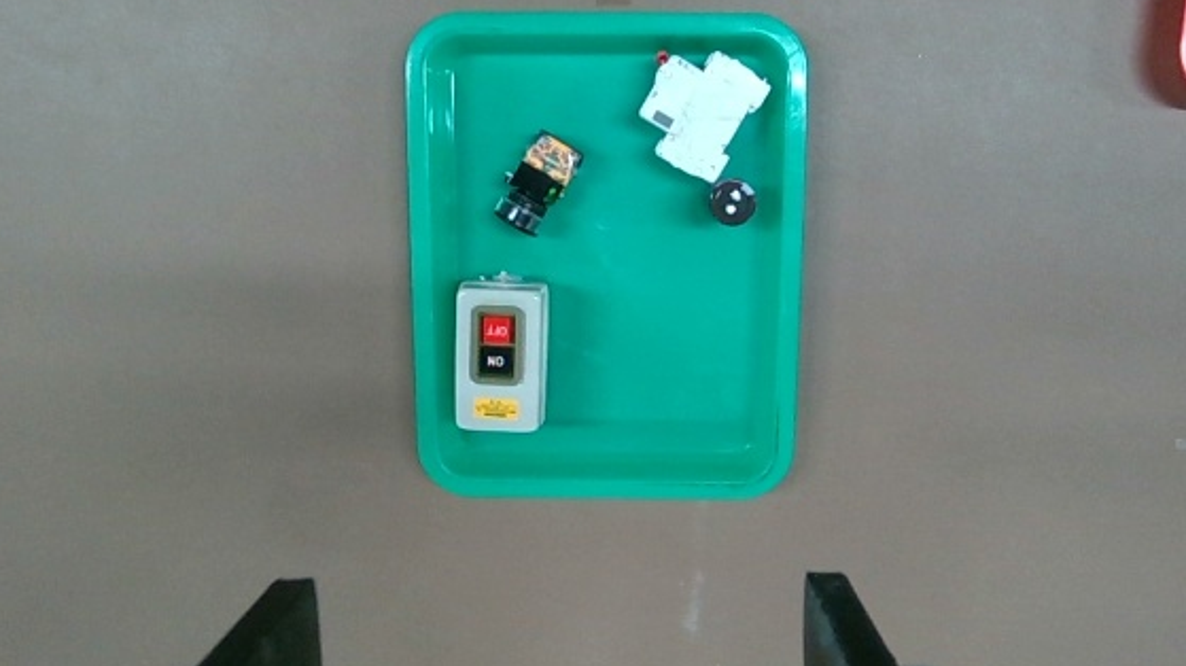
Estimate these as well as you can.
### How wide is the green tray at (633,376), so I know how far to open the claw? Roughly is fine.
Around 26 cm across.

